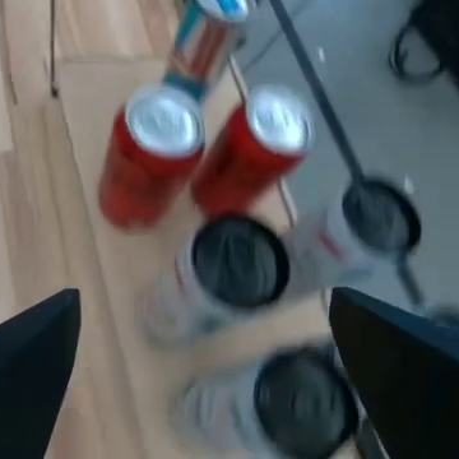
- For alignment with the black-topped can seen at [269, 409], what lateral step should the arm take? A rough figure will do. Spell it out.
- Right by three centimetres.
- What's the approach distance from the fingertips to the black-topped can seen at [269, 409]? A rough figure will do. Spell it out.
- Five centimetres.
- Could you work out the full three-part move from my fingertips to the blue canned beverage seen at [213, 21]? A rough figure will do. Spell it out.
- Right by two centimetres; up by ten centimetres; forward by twenty-five centimetres.
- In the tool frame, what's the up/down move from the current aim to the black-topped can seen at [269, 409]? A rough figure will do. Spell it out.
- Down by nine centimetres.
